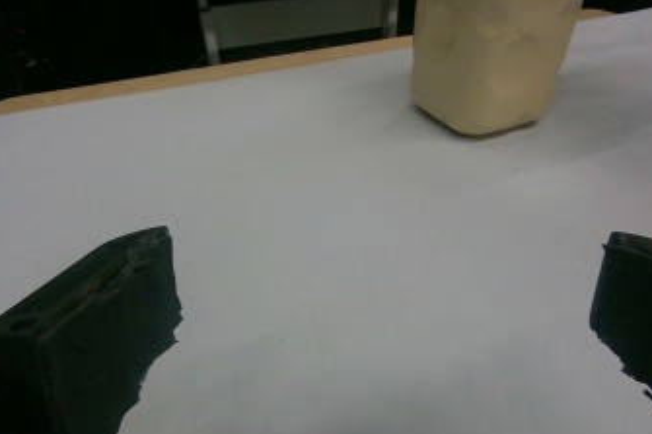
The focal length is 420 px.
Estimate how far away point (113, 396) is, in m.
0.068
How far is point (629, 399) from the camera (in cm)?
15.1
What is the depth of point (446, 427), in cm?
14.4
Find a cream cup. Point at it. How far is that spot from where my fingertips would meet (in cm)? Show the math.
Where the fingertips would meet: pixel (380, 258), depth ≈ 11.4 cm
Cream cup: pixel (495, 57), depth ≈ 25.2 cm
Ahead = object depth - fingertip depth = 25.2 - 11.4 = 13.8 cm
Right of the fingertips ≈ 8.1 cm
Down from the fingertips ≈ -11.1 cm
Distance = √(ahead² + right² + down²) = √(13.8² + 8.1² + (-11.1)²) = 19.5 cm
